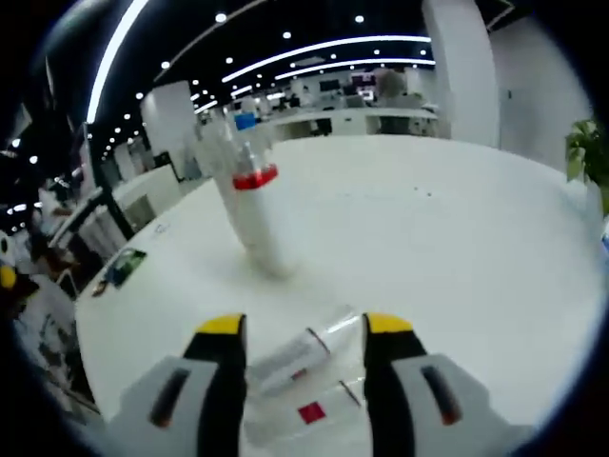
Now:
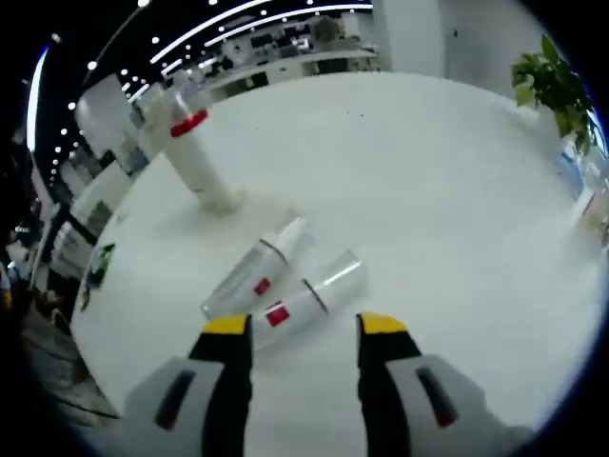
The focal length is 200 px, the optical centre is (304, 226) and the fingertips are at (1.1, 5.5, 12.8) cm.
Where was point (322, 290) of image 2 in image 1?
[357, 385]
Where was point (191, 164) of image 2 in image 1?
[250, 219]
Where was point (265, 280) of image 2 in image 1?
[303, 370]
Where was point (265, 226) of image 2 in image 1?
[313, 308]
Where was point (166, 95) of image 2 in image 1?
[234, 140]
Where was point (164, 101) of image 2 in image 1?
[231, 145]
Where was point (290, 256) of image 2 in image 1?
[333, 348]
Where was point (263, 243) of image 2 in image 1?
[309, 332]
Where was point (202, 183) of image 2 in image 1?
[256, 239]
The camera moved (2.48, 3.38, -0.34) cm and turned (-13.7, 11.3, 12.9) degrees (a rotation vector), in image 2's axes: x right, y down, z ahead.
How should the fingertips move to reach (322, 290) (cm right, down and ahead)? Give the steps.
Same point in image 1: (357, 385)
Lens distortion: too large to triangulate
Depth ≈ 12.8 cm
Right of the camera ≈ 1.2 cm
Down from the camera ≈ 4.3 cm
From the fingertips = (right, down, depth) − fingertips = (1.2, 4.3, 12.8) − (1.1, 5.5, 12.8) = (0.1, -1.2, 0.0) cm
If I closed now, would that point be between the fingertips? maybe
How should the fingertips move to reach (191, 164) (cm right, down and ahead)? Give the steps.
Same point in image 1: (250, 219)
Lens distortion: too large to triangulate
Depth ≈ 17.8 cm
Right of the camera ≈ -11.9 cm
Down from the camera ≈ -6.6 cm
From the fingertips = (right, down, depth) − fingertips = (-11.9, -6.6, 17.8) − (1.1, 5.5, 12.8) = (-13.0, -12.1, 5.0) cm
If I closed now, would that point be between the fingertips? no
